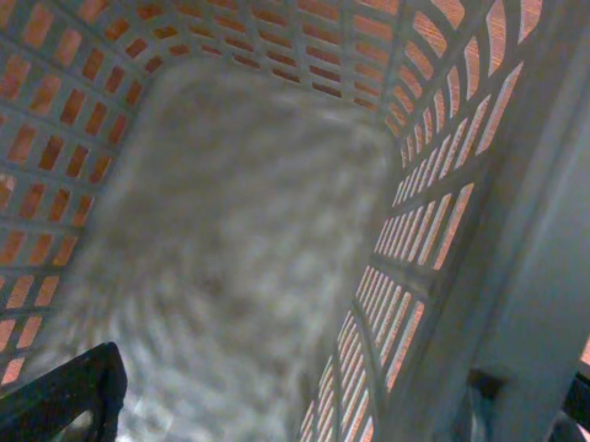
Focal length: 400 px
Could you estimate how far the grey basket at column 236, row 221 is from the camera, in inches? Leave out the unit.
11.6
How far does point column 138, row 80 lie from the point of view of this shot, in inches? Leave out the unit.
11.8
Depth estimate for point column 348, row 214, please. (in inches) Leave out the unit.
11.3
Find the distance between point column 172, row 59 and the grey basket at column 236, row 221. (in inches) Leave out the unit.
5.2
quick q: point column 164, row 355 under 30 inches from the cam? Reply YES or NO.
YES
How far away does point column 172, row 59 sit from the point where this was shot, in inches? Leave out the unit.
12.1
Which has the lower depth value, point column 250, row 313 or point column 534, row 295?
point column 534, row 295
